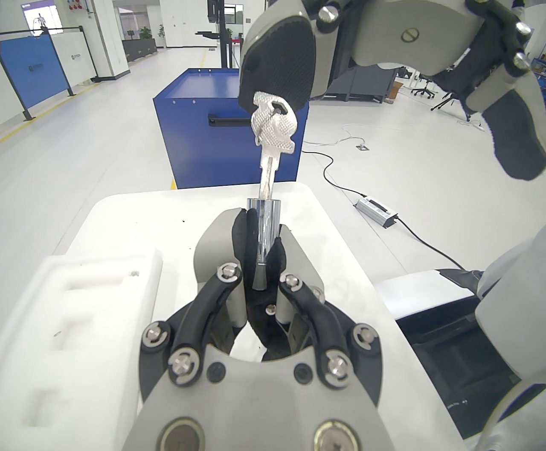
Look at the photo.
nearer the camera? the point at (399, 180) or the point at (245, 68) point at (245, 68)
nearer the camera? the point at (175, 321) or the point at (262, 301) point at (175, 321)
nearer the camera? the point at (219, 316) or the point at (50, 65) point at (219, 316)
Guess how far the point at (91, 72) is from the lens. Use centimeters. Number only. 420.3
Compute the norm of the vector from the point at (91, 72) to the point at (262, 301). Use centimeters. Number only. 664.1
